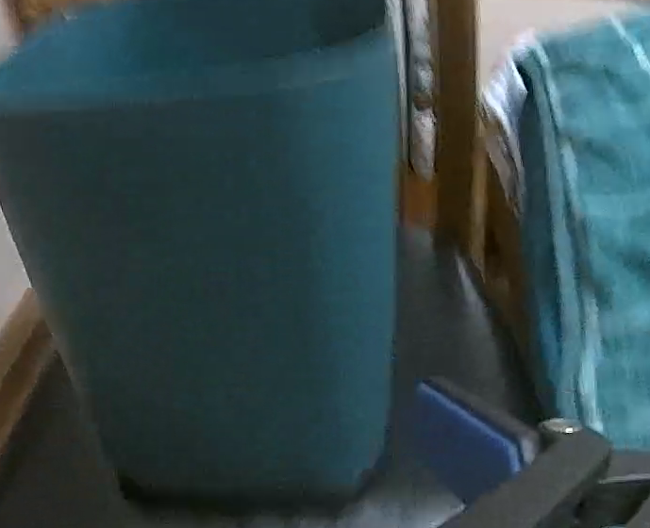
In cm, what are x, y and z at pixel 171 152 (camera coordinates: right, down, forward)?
(-6.5, -4.8, 29.2)

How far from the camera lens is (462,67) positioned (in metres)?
0.65

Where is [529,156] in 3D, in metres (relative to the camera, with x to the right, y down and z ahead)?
(0.204, -0.102, 0.667)

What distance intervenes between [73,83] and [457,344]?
1.196ft

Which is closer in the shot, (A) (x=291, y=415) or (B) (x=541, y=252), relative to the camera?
(A) (x=291, y=415)

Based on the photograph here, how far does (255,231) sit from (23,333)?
1084 millimetres

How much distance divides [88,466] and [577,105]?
20.23 inches

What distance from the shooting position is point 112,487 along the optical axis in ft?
1.58

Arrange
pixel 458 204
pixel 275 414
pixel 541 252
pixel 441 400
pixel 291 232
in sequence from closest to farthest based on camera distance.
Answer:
pixel 441 400 < pixel 291 232 < pixel 275 414 < pixel 541 252 < pixel 458 204

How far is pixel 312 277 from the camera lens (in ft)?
1.13

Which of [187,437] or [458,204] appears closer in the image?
[187,437]

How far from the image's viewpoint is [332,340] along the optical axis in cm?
37.4

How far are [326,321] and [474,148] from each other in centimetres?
39.0

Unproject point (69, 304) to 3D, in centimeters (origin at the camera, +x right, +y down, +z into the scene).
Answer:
(-13.7, 2.3, 36.2)

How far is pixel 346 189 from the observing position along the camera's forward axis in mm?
325

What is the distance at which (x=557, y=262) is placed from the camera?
514 millimetres

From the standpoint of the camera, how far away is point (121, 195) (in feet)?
1.01

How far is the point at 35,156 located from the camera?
0.30m

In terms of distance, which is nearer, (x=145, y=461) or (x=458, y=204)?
(x=145, y=461)

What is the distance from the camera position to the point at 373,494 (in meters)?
0.47

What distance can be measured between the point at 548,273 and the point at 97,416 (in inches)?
13.67

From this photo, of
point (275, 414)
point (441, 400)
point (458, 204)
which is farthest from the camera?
point (458, 204)

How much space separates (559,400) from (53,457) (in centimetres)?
37.4
